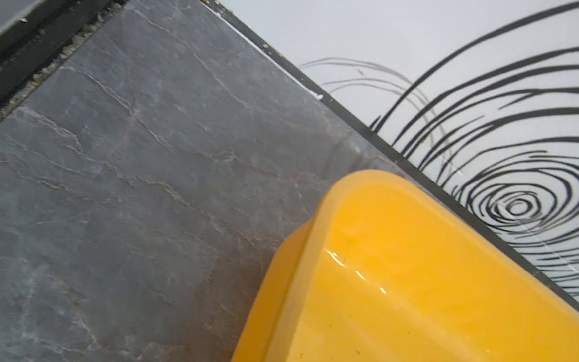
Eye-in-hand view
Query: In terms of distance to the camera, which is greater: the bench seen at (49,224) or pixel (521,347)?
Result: Pixel (521,347)
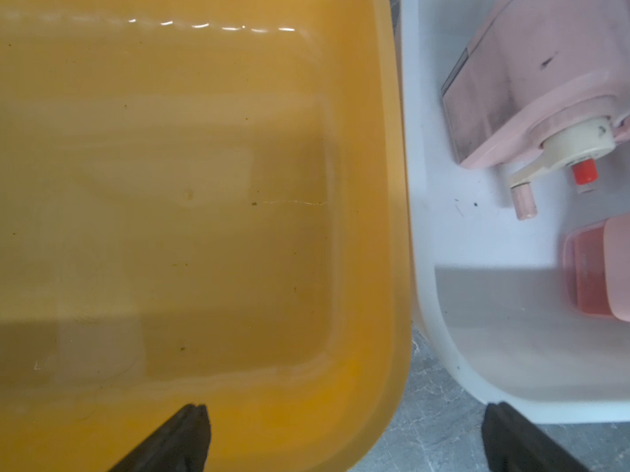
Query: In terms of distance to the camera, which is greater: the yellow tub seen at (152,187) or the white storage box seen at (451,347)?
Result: The yellow tub
